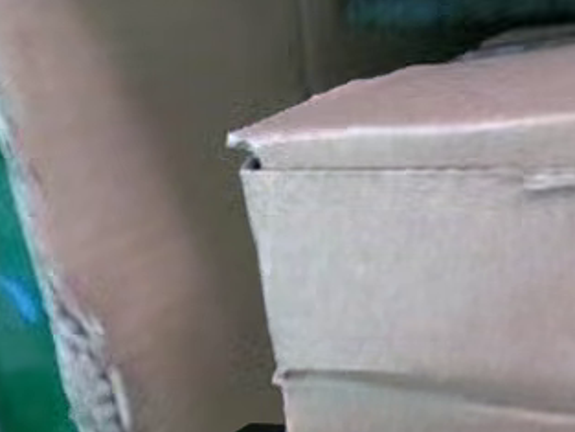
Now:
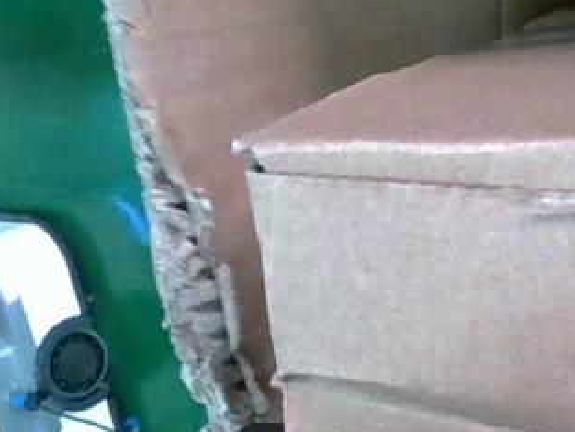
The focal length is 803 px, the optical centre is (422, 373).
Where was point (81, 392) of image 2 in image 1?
out of view
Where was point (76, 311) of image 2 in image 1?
out of view
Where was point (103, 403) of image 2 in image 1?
out of view
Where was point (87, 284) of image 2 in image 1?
out of view
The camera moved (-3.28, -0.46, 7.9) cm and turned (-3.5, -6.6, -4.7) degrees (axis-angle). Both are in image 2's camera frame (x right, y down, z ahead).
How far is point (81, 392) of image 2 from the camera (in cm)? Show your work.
In image 1: out of view, so can't triangulate
Depth ≈ 163.9 cm
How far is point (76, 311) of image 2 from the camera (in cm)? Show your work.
In image 1: out of view, so can't triangulate
Depth ≈ 162.1 cm
